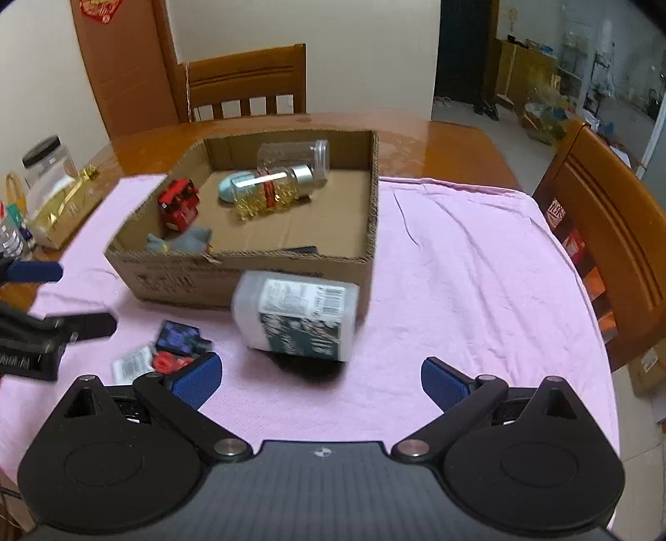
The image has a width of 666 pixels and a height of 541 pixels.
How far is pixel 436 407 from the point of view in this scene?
0.22 metres

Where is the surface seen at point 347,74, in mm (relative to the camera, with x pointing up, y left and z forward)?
(1385, -158, 1680)

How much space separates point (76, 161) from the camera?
1.03 meters

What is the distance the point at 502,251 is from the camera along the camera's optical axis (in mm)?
316

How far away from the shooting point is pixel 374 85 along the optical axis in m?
1.72

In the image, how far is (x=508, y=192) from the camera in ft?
1.27

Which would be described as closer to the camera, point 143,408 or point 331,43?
point 143,408

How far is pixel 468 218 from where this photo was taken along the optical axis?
1.159ft

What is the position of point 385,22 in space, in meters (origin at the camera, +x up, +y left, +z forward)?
(1.601, -0.374, 1.345)

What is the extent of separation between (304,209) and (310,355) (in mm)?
192

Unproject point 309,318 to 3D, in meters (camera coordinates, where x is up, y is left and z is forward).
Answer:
(-0.020, 0.009, 0.196)

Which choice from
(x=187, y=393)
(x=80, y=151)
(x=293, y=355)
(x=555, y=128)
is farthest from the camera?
(x=555, y=128)

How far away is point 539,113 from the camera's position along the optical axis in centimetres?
233.3

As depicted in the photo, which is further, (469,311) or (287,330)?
(469,311)

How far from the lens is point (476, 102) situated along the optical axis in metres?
2.80

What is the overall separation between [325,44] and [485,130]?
5.444ft

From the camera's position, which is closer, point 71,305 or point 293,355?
point 293,355

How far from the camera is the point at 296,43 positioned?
1522 millimetres

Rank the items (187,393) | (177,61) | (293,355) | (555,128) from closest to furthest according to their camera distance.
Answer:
1. (187,393)
2. (293,355)
3. (177,61)
4. (555,128)

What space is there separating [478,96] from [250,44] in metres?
2.81

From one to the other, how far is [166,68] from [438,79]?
283.0 centimetres

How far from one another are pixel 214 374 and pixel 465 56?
157.16 inches

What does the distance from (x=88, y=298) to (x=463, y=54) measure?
12.996 ft
